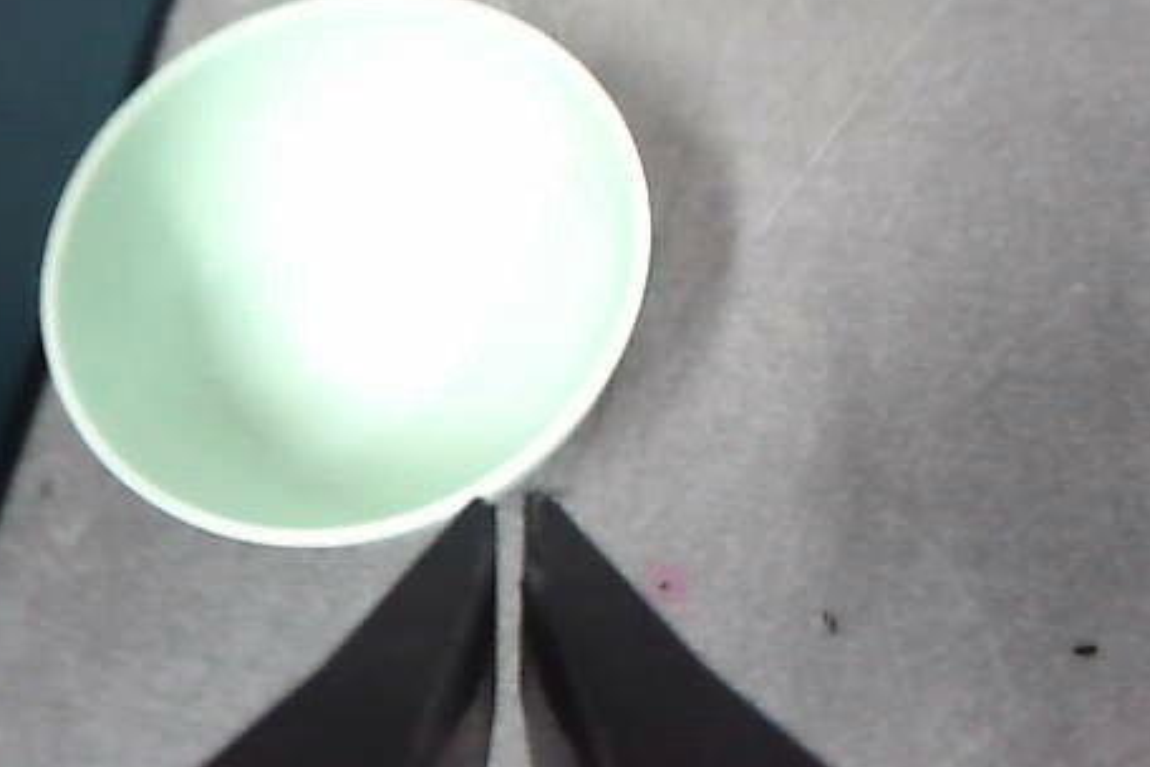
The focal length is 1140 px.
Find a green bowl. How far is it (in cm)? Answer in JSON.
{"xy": [346, 263], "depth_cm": 31.4}
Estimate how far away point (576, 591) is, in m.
0.101
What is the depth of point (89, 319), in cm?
26.2
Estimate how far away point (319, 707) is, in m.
0.082
